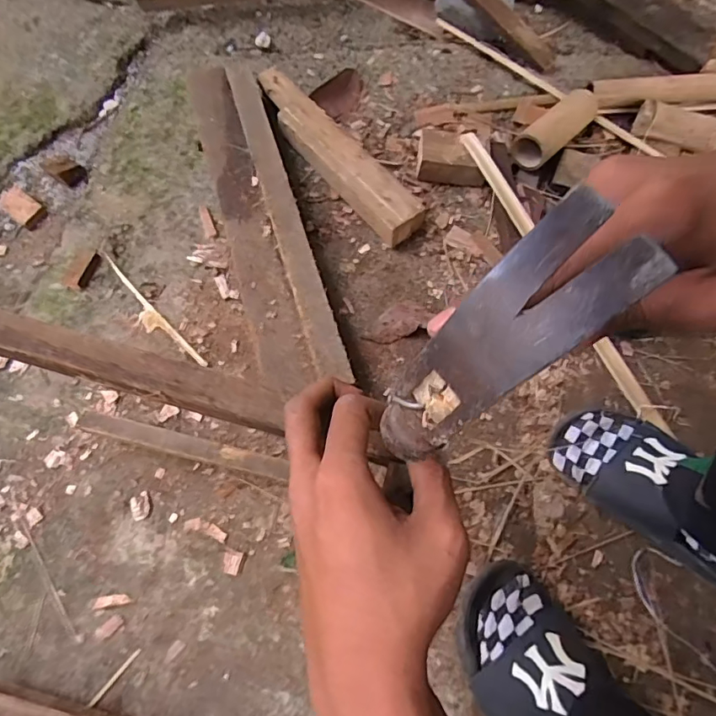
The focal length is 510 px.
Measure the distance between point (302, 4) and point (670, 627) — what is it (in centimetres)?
105.5

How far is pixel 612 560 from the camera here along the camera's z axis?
553mm

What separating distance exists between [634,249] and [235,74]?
75.3 cm

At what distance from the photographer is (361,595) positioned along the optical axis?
219 millimetres

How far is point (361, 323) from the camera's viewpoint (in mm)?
653

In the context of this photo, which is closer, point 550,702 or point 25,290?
point 550,702

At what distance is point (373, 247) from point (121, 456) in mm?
411

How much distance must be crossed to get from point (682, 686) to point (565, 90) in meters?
0.803

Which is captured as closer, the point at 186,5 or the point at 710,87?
the point at 710,87

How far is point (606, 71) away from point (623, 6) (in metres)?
0.095

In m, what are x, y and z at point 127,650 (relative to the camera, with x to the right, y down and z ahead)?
(-0.236, 0.299, 0.530)

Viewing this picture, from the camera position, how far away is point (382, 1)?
860 mm

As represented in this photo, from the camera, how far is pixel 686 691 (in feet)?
1.644

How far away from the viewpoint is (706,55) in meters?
0.787

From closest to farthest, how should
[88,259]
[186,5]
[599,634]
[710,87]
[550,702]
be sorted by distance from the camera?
[550,702], [599,634], [88,259], [710,87], [186,5]

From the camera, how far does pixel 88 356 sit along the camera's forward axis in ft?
1.031

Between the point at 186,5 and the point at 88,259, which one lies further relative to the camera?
the point at 186,5

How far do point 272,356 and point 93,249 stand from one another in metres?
0.326

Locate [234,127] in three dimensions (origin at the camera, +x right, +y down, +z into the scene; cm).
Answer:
(-17.4, -32.6, 71.5)

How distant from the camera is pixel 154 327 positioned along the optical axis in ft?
2.154

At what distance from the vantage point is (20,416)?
0.630 metres

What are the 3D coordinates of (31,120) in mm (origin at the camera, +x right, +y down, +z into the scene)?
(-527, -385, 818)

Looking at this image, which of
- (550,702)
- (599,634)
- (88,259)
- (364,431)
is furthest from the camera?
(88,259)
